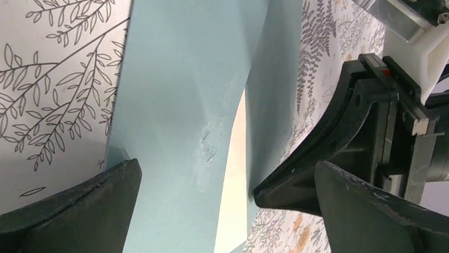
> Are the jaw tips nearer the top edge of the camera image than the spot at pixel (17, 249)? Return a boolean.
True
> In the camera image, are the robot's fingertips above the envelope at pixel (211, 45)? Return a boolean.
False
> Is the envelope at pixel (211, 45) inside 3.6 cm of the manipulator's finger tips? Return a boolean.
False
